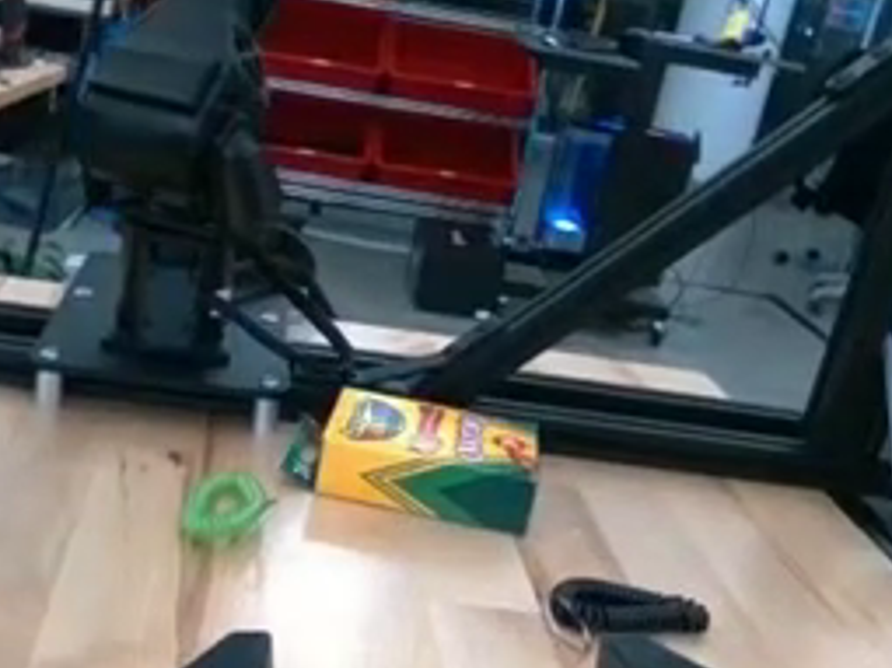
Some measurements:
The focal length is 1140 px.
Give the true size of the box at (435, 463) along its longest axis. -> Roughly 9.7 cm.
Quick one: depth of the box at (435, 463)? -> Around 49.9 cm.
